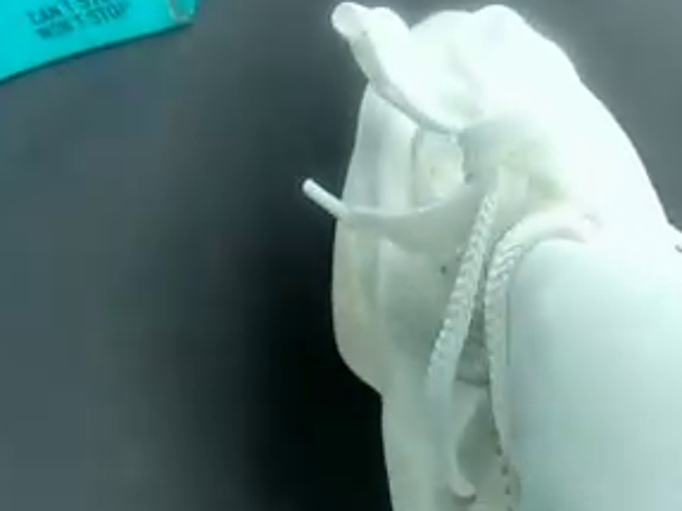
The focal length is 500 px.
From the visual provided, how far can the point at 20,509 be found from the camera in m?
0.151

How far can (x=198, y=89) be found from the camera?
7.87 inches

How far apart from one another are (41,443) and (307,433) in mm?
107

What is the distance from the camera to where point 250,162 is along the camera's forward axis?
18.7 cm

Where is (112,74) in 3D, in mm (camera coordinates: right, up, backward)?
(-105, 89, -207)

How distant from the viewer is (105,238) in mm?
182

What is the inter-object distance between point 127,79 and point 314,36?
84mm

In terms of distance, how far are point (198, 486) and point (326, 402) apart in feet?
0.175

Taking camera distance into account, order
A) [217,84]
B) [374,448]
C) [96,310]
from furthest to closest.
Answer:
[217,84] > [96,310] > [374,448]

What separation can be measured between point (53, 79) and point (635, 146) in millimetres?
267

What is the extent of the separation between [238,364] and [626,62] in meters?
0.214

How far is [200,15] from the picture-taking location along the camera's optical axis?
21.5 cm

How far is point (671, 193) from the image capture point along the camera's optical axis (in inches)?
6.94

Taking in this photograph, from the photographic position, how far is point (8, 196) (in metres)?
0.193

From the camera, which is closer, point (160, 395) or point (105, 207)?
point (160, 395)

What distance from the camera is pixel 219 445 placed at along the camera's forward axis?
156 millimetres

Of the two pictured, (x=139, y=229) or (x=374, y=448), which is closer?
(x=374, y=448)

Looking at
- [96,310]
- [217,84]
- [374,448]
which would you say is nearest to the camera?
[374,448]

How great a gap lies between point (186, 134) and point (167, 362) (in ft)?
0.296

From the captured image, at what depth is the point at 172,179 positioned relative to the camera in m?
0.187

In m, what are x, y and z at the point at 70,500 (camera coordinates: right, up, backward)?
(-0.105, -0.084, -0.152)

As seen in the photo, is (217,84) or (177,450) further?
(217,84)

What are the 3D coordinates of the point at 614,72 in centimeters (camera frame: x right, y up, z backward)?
(11.9, 9.1, -19.6)
